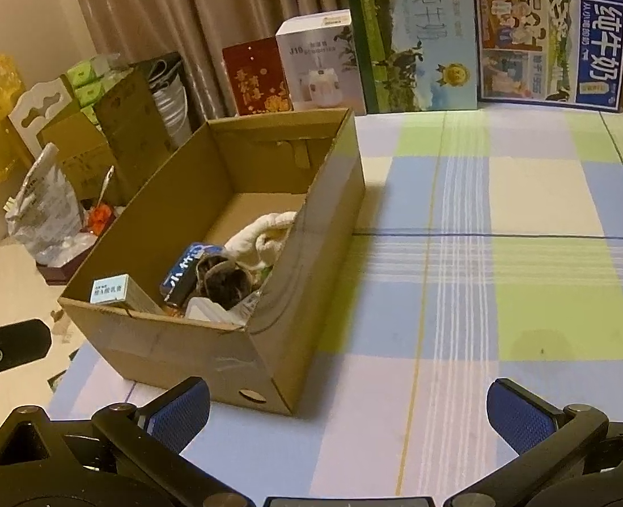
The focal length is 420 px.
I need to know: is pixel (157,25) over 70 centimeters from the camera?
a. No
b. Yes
b
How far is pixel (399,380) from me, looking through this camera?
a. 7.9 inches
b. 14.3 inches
b
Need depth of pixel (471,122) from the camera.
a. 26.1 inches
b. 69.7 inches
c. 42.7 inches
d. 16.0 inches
a
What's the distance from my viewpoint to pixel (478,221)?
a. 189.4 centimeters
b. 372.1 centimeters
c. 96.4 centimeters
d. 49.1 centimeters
d
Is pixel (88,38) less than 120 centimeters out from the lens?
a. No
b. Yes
a
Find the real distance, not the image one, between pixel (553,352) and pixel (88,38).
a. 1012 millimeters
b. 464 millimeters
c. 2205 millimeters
c
